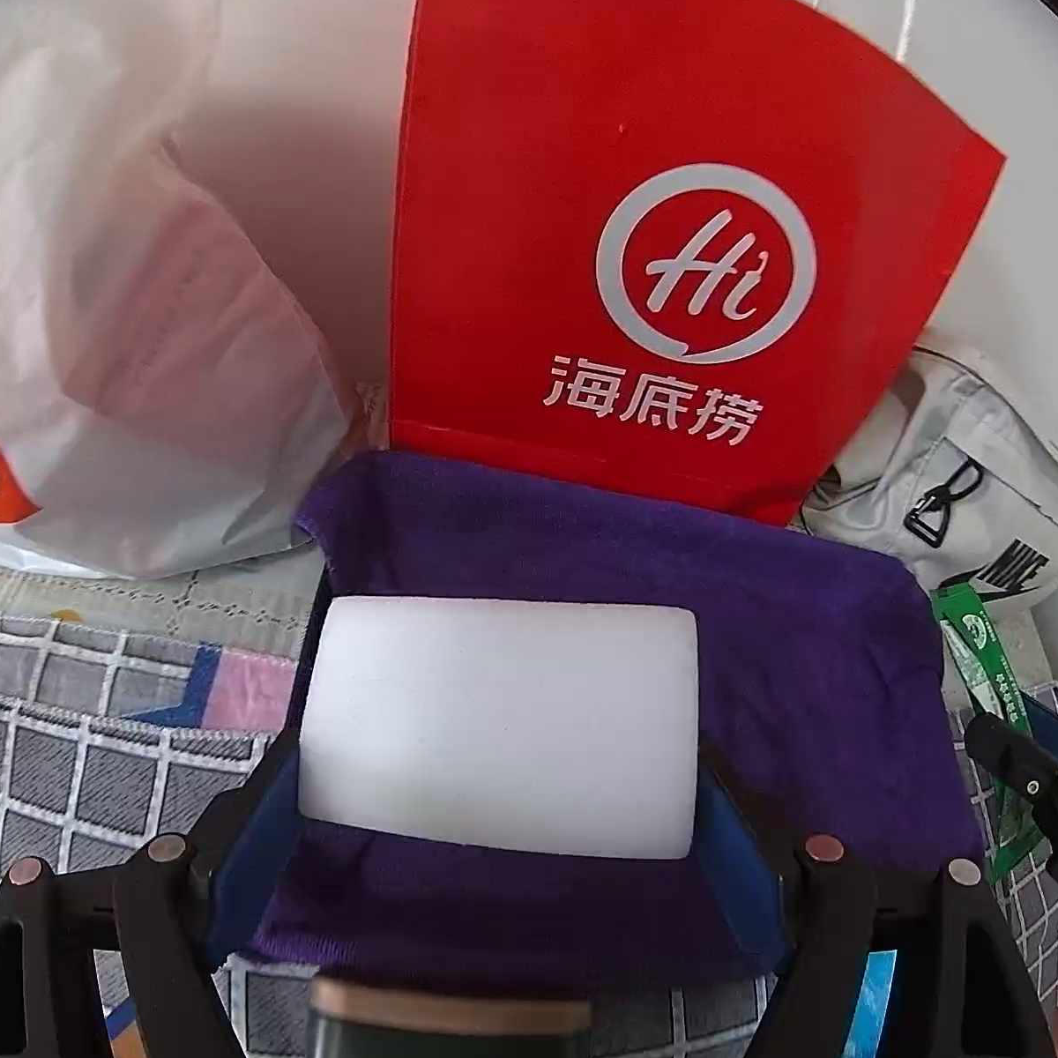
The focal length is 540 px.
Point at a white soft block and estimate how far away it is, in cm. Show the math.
Pixel: (501, 724)
Edges: (495, 848), (506, 600)
Span in pixels = √((506 − 495)² + (848 − 600)²) = 248 px
Physical span ≈ 4.8 cm
Depth = focal length × physical span / span in pixels = 540 × 4.8 / 248 = 10.5 cm
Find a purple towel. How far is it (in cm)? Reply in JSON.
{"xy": [812, 653], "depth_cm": 26.6}
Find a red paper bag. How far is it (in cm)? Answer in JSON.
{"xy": [671, 272], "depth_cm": 16.3}
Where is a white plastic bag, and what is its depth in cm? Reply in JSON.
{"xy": [63, 334], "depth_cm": 9.4}
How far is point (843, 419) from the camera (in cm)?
21.2
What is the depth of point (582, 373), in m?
0.207
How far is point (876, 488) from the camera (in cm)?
26.6
